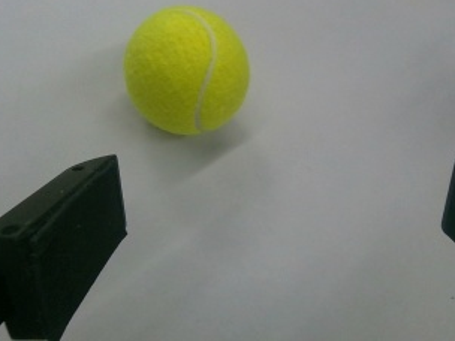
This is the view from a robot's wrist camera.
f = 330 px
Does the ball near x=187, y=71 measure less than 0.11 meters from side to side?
yes

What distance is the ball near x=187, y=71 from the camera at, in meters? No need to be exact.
approximately 0.15 meters

